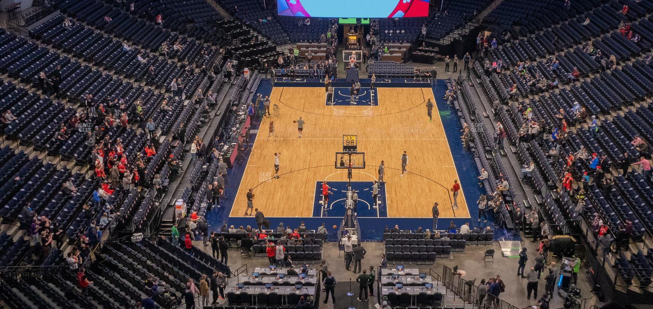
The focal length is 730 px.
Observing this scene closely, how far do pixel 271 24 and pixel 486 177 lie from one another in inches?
1001

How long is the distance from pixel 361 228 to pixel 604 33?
21.6m

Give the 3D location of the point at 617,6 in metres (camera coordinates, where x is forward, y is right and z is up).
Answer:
(43.17, 17.49, 8.92)

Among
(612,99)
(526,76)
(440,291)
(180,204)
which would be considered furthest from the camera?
(526,76)

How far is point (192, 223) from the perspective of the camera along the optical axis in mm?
27722

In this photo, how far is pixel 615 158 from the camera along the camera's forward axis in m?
29.3

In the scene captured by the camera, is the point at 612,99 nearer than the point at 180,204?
No

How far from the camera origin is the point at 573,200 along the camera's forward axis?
27.6 m

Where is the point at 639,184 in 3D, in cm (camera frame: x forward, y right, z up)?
(2682, 1164, -111)

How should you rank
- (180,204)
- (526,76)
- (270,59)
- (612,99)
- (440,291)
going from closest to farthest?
1. (440,291)
2. (180,204)
3. (612,99)
4. (526,76)
5. (270,59)

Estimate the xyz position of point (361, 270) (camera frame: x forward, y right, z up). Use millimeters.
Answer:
(25357, 1227, -3988)

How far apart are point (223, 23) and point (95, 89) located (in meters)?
16.4

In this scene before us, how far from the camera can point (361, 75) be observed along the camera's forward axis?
156ft

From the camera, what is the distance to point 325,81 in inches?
1766

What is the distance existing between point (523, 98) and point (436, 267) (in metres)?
15.9

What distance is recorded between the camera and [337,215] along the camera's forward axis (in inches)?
1172

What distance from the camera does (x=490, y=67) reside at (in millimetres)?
44028

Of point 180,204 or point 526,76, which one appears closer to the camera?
point 180,204

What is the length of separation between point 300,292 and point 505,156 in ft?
48.6

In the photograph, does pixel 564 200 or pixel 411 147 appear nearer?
pixel 564 200

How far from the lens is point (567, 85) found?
38122 millimetres

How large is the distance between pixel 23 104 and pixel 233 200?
960 cm

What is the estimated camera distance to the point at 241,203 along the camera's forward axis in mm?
31064
